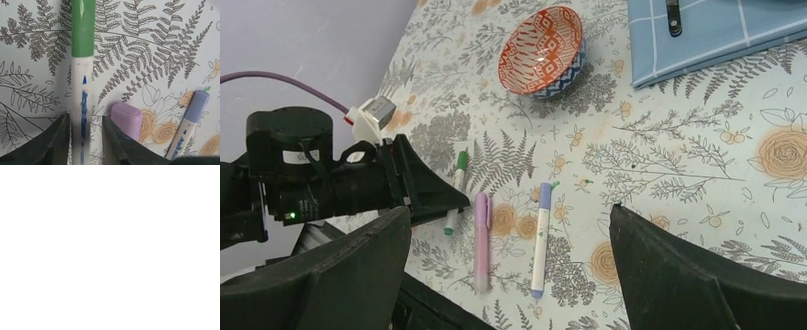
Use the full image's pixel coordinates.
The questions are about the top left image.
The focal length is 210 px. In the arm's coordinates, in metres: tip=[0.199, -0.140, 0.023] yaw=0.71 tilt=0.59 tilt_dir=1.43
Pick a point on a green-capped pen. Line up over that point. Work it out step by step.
Green-capped pen: pixel (80, 87)
Going straight down, the gripper lands at: (80, 114)
Gap right in the picture ≈ -0.009 m
Gap up in the picture ≈ 0.034 m
Picture right, in the arm's axes = (cos(yaw), sin(yaw)) = (cos(0.71), sin(0.71)) = (0.758, 0.652)
Picture up, in the arm's axes = (-sin(yaw), cos(yaw)) = (-0.652, 0.758)
Move = gap right * picture right + gap up * picture up = -0.009 * (0.758, 0.652) + 0.034 * (-0.652, 0.758) = (-0.029, 0.020) m
Target = tip + move = (0.199, -0.140) + (-0.029, 0.020) = (0.170, -0.120) m
Length of the move = sqrt((-0.029)^2 + 0.020^2) = 0.035 m
Lined up before moving (within 0.02 m)? 0.035 >= 0.02, so no
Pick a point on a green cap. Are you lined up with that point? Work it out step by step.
Green cap: pixel (83, 26)
Going straight down, the gripper lands at: (80, 114)
Gap right in the picture ≈ -0.006 m
Gap up in the picture ≈ 0.067 m
Picture right, in the arm's axes = (cos(yaw), sin(yaw)) = (cos(0.71), sin(0.71)) = (0.758, 0.652)
Picture up, in the arm's axes = (-sin(yaw), cos(yaw)) = (-0.652, 0.758)
Move = gap right * picture right + gap up * picture up = -0.006 * (0.758, 0.652) + 0.067 * (-0.652, 0.758) = (-0.048, 0.047) m
Target = tip + move = (0.199, -0.140) + (-0.048, 0.047) = (0.151, -0.093) m
Length of the move = sqrt((-0.048)^2 + 0.047^2) = 0.067 m
Lined up (within 0.02 m)? 0.067 >= 0.02, so no
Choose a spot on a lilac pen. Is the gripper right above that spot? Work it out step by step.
Lilac pen: pixel (124, 120)
Going straight down, the gripper lands at: (80, 114)
Gap right in the picture ≈ 0.027 m
Gap up in the picture ≈ -0.002 m
Picture right, in the arm's axes = (cos(yaw), sin(yaw)) = (cos(0.71), sin(0.71)) = (0.758, 0.652)
Picture up, in the arm's axes = (-sin(yaw), cos(yaw)) = (-0.652, 0.758)
Move = gap right * picture right + gap up * picture up = 0.027 * (0.758, 0.652) + (-0.002) * (-0.652, 0.758) = (0.022, 0.016) m
Target = tip + move = (0.199, -0.140) + (0.022, 0.016) = (0.221, -0.124) m
Length of the move = sqrt(0.022^2 + 0.016^2) = 0.027 m
Lined up (within 0.02 m)? 0.027 >= 0.02, so no
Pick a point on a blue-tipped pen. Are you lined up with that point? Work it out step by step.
Blue-tipped pen: pixel (187, 126)
Going straight down, the gripper lands at: (80, 114)
Gap right in the picture ≈ 0.111 m
Gap up in the picture ≈ -0.040 m
Picture right, in the arm's axes = (cos(yaw), sin(yaw)) = (cos(0.71), sin(0.71)) = (0.758, 0.652)
Picture up, in the arm's axes = (-sin(yaw), cos(yaw)) = (-0.652, 0.758)
Move = gap right * picture right + gap up * picture up = 0.111 * (0.758, 0.652) + (-0.040) * (-0.652, 0.758) = (0.110, 0.042) m
Target = tip + move = (0.199, -0.140) + (0.110, 0.042) = (0.309, -0.098) m
Length of the move = sqrt(0.110^2 + 0.042^2) = 0.118 m
Lined up (within 0.02 m)? 0.118 >= 0.02, so no
